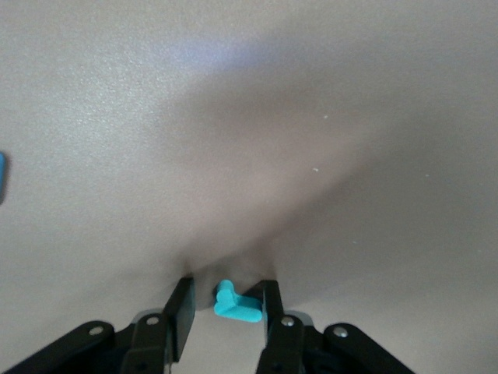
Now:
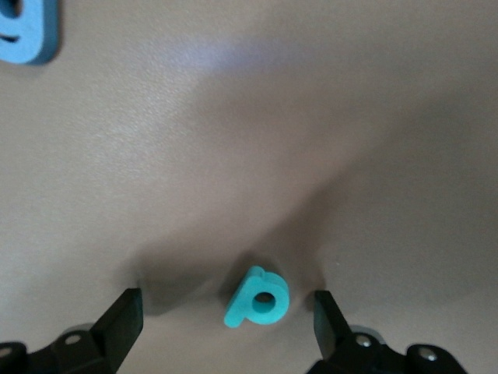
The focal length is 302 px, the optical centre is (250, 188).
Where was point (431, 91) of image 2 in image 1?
[298, 280]
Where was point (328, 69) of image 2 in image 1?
[222, 254]
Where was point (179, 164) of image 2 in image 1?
[95, 299]
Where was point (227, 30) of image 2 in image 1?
[145, 213]
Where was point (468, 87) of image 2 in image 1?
[326, 282]
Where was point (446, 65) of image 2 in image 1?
[311, 265]
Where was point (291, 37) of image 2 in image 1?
[195, 227]
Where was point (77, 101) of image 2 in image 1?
[11, 240]
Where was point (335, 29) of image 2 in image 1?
[230, 228]
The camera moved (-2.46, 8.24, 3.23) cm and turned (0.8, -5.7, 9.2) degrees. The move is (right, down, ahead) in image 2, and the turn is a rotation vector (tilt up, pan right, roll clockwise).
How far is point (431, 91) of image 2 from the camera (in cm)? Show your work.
In image 1: (298, 280)
Lens distortion: small
Without the rotation = (298, 280) rotated by (-0.8, 5.7, -9.2) degrees = (345, 275)
Disparity in y = 275 - 91 = 184 px
Pixels from centre = 275 - 188 = 87 px
Depth = (focal length × move down - pixels from centre × move ahead) / disparity = (302 × 8.24 - 87 × 3.23) / 184 = (2488.48 - 281.01) / 184 = 2207.47 / 184 = 12.0 cm
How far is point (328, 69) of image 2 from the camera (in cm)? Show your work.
In image 1: (222, 254)
Lens distortion: small
Without the rotation = (222, 254) rotated by (-0.8, 5.7, -9.2) degrees = (263, 259)
Disparity in y = 259 - 69 = 190 px
Pixels from centre = 259 - 188 = 71 px
Depth = (focal length × move down - pixels from centre × move ahead) / disparity = (302 × 8.24 - 71 × 3.23) / 190 = (2488.48 - 229.33) / 190 = 2259.15 / 190 = 11.9 cm
